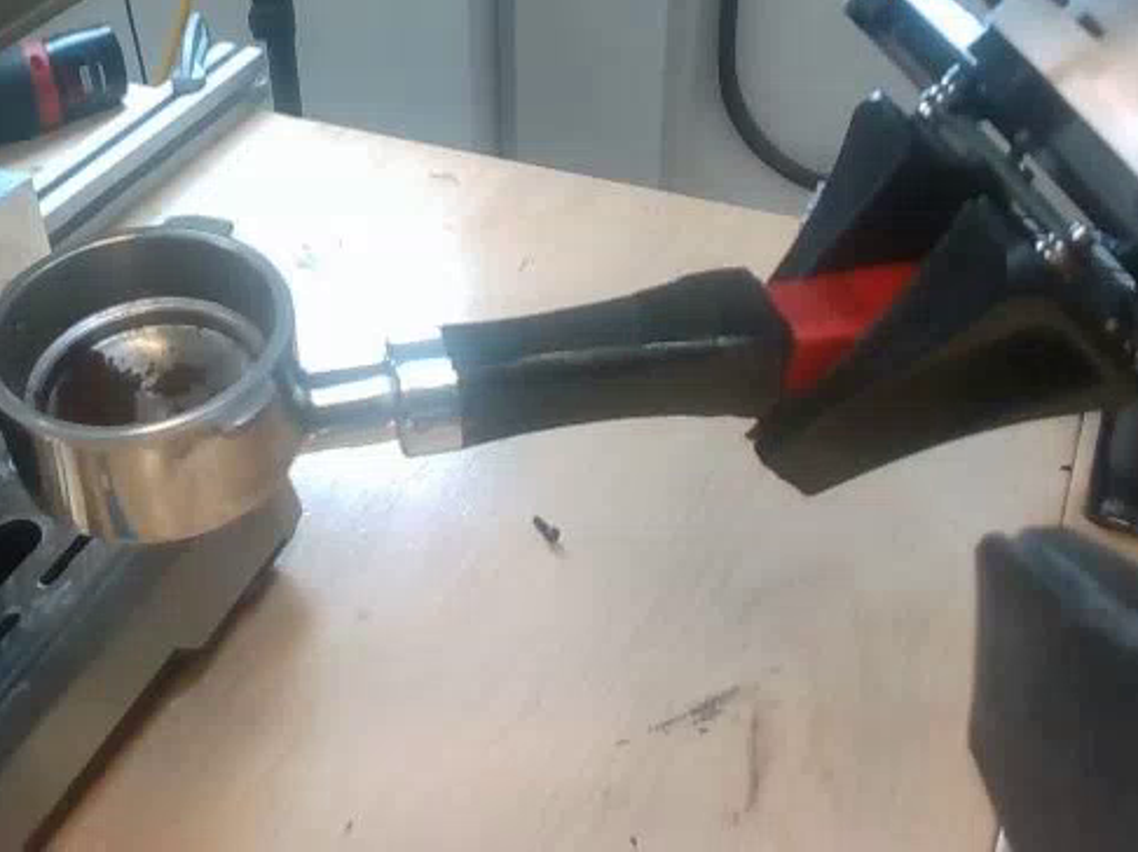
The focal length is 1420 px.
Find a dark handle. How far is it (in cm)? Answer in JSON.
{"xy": [694, 347], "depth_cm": 29.4}
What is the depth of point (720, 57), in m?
1.438
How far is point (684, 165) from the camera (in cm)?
149.1
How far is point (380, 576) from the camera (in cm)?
51.5
